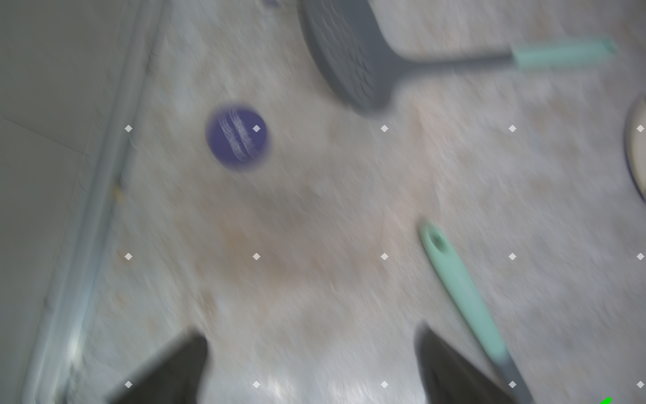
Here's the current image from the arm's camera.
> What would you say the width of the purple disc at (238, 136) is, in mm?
~47mm
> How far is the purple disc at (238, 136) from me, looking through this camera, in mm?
~177mm
